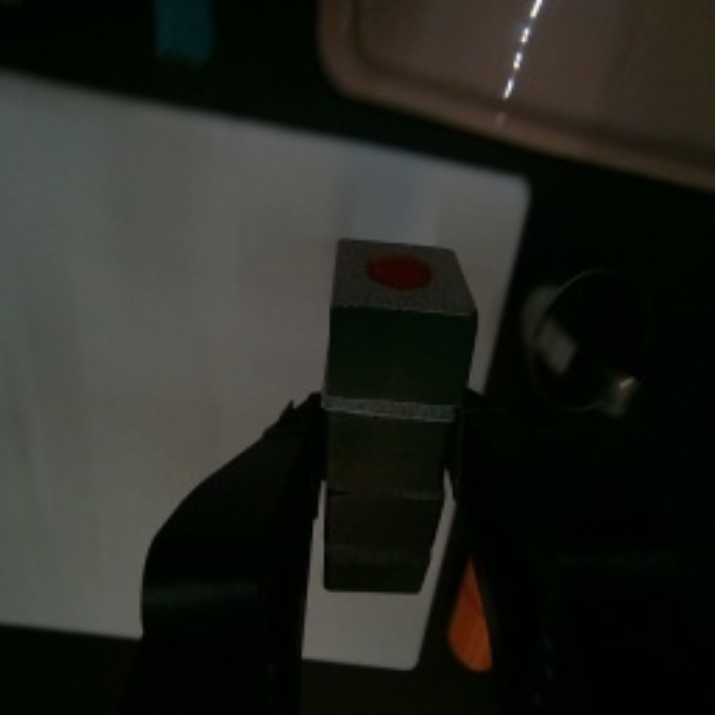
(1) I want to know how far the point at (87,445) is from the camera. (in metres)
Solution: I'd say 0.28 m.
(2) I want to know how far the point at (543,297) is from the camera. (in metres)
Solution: I'd say 0.23 m.
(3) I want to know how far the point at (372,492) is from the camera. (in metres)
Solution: I'd say 0.14 m.
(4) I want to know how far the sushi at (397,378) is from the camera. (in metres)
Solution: I'd say 0.12 m.
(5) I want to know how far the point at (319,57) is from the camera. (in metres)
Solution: I'd say 0.20 m.
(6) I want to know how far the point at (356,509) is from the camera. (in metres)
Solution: I'd say 0.14 m.
